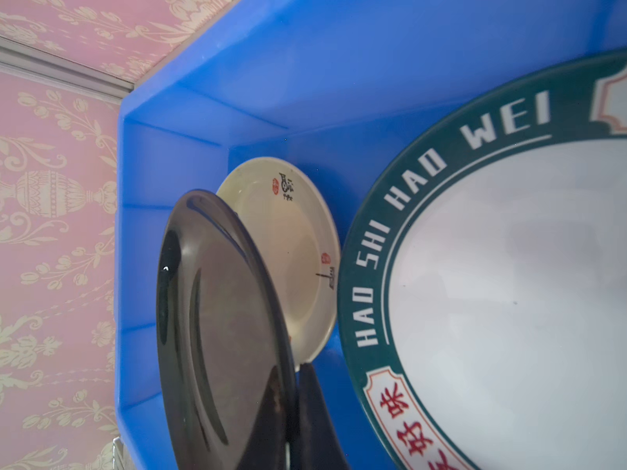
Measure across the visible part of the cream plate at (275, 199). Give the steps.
Actual size ≈ 12.6 cm
Edges: (253, 159), (331, 329)
Apparent size = √((331 − 253)² + (329 − 159)²) = 187 px
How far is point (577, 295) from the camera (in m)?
0.097
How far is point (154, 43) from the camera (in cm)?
39.1
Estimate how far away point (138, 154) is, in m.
0.210
